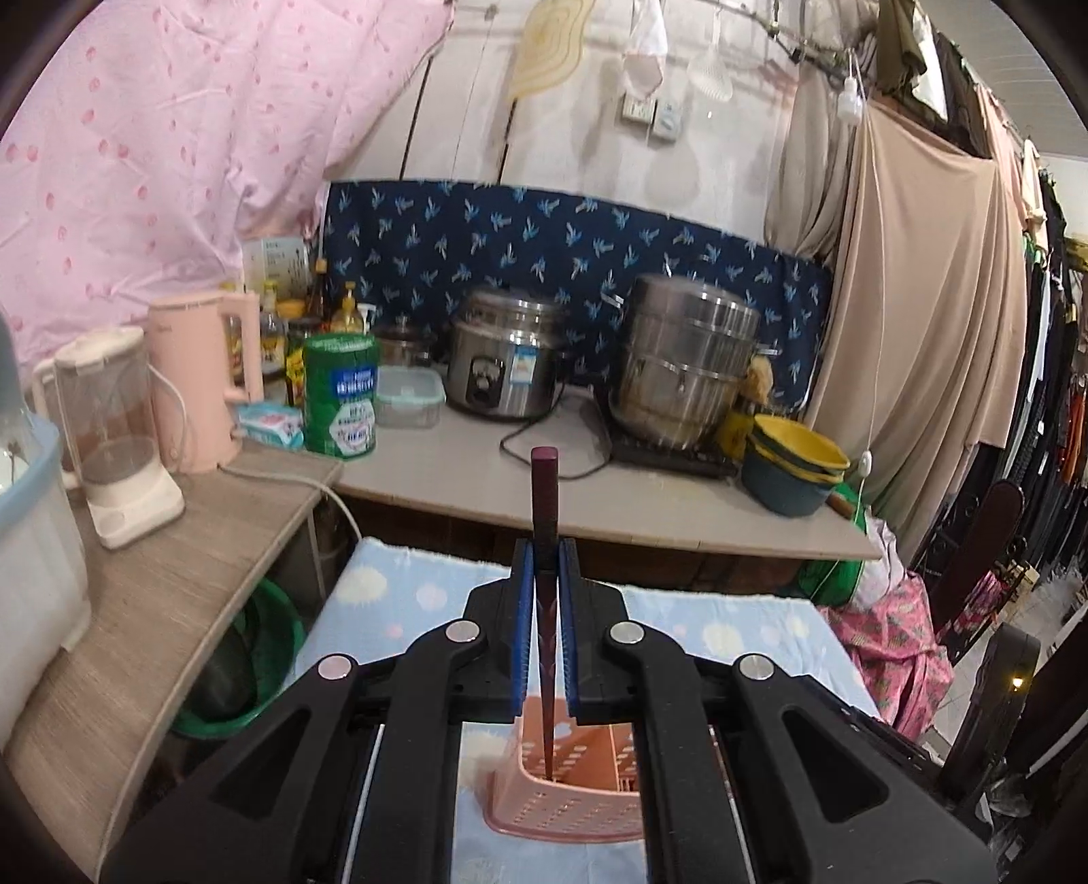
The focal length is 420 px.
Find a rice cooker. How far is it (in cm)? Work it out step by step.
Pixel: (507, 360)
Edge pixels: (491, 417), (517, 295)
Size in the image = sqrt((517 - 491)^2 + (417 - 295)^2) = 125 px
Physical size: about 25.1 cm
Depth = focal length * physical size / size in the image = 420 * 25.1 / 125 = 84.3 cm
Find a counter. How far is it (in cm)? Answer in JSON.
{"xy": [613, 504], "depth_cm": 67.4}
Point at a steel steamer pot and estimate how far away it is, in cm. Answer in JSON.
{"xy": [683, 360], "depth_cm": 72.5}
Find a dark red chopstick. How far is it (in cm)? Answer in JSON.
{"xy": [545, 497], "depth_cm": 10.8}
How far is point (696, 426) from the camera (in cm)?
79.3
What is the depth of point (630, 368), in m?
0.792
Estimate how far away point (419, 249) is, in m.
0.983
